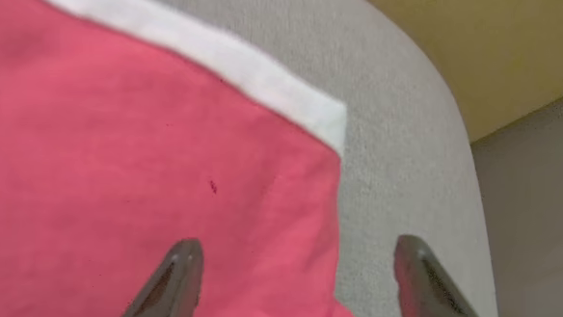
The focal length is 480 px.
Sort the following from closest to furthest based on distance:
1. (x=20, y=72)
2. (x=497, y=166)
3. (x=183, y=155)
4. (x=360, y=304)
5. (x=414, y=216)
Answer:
(x=20, y=72)
(x=183, y=155)
(x=360, y=304)
(x=414, y=216)
(x=497, y=166)

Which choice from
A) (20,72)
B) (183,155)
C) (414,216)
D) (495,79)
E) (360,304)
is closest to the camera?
(20,72)

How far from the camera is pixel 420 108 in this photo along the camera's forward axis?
0.320m

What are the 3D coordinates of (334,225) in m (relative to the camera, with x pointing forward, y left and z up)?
(0.199, -0.022, -0.029)

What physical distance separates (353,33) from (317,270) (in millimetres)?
181

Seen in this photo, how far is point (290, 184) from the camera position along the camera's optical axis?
7.95 inches

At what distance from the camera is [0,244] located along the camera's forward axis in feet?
0.438

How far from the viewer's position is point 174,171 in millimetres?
177

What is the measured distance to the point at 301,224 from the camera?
192 mm

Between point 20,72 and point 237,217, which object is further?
point 237,217

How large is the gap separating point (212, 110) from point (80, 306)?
0.093 meters

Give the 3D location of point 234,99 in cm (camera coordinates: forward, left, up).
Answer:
(20.7, 2.0, 2.5)

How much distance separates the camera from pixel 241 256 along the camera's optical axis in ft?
0.576

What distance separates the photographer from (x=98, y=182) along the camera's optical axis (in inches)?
6.23

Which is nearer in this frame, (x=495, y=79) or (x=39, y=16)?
(x=39, y=16)

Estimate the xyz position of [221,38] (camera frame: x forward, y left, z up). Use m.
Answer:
(0.220, 0.027, 0.053)

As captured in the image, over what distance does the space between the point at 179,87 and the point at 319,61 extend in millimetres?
100

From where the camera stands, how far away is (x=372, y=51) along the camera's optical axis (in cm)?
31.6

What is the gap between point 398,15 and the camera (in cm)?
42.6

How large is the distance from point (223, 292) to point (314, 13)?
0.189m

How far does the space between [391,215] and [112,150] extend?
0.466ft

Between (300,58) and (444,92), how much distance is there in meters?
0.154

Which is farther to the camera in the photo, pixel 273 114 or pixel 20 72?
pixel 273 114
